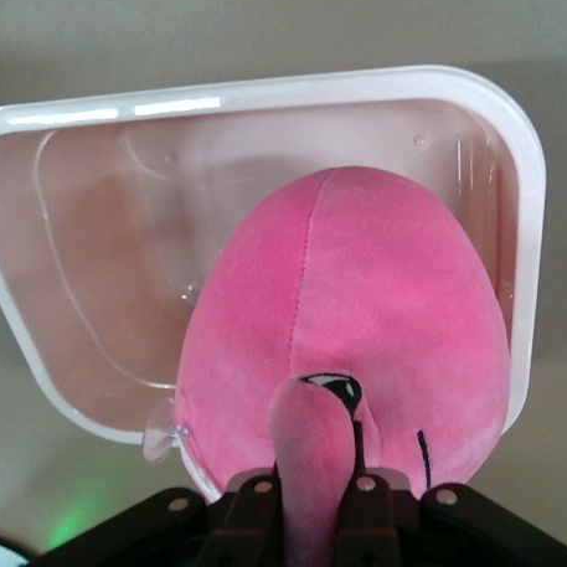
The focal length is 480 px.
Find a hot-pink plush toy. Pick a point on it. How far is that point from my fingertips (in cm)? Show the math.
Where the fingertips would meet: at (325, 445), depth ≈ 16.4 cm
Hot-pink plush toy: at (346, 307), depth ≈ 16.9 cm
Ahead = object depth - fingertip depth = 16.9 - 16.4 = 0.5 cm
Right of the fingertips ≈ 0.7 cm
Down from the fingertips ≈ -4.7 cm
Distance = √(ahead² + right² + down²) = √(0.5² + 0.7² + (-4.7)²) = 4.8 cm
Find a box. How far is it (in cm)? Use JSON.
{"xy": [101, 206], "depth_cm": 37.6}
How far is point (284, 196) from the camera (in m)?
0.21
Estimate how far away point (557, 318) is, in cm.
41.3
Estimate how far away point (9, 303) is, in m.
0.30
